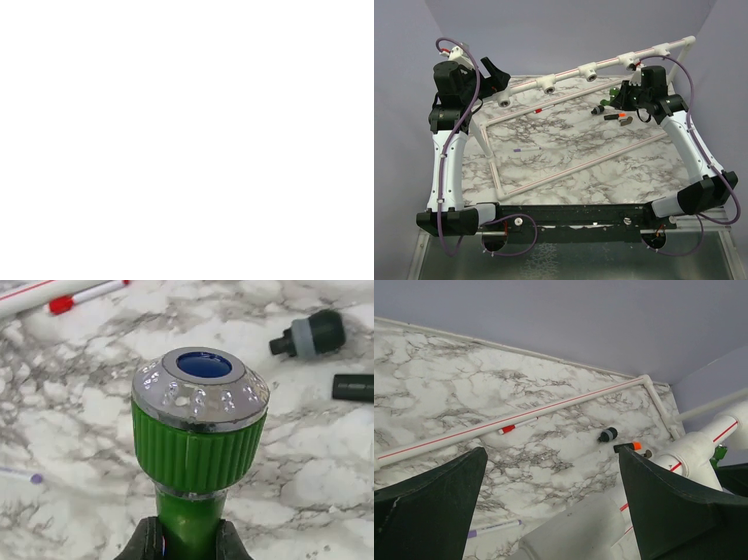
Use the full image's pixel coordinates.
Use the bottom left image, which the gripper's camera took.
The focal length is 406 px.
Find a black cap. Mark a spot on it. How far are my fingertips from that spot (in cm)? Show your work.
Where the fingertips would meet: pixel (193, 529), depth ≈ 14.9 cm
Black cap: pixel (310, 335), depth ≈ 35.7 cm
Ahead = object depth - fingertip depth = 35.7 - 14.9 = 20.8 cm
Right of the fingertips ≈ 9.6 cm
Down from the fingertips ≈ -14.5 cm
Total distance = √(ahead² + right² + down²) = √(20.8² + 9.6² + (-14.5)²) = 27.1 cm
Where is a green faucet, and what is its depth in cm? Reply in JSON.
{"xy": [198, 432], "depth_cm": 10.0}
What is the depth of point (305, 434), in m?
0.39
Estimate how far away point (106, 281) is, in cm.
46.6
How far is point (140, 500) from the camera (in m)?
0.45
